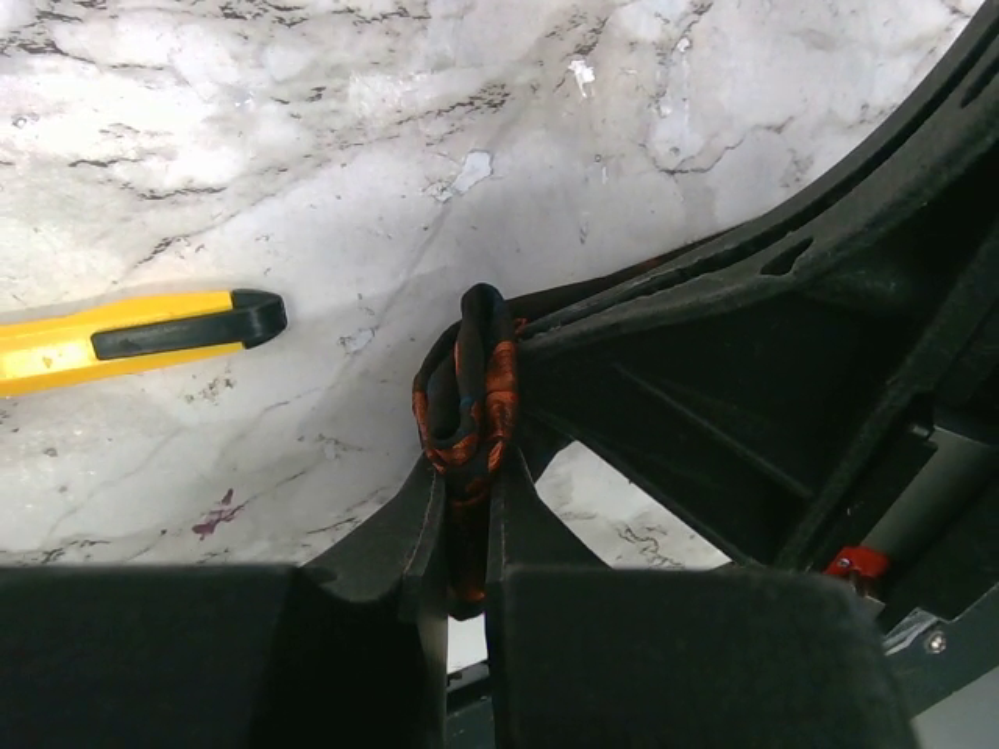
Should the camera swing left or right to bring the yellow bar toward the centre of the view?
1. left
2. right
1.
For the longest reach from an image edge to the yellow bar, should the arm enter from the right or left edge?
1. left
2. right
2.
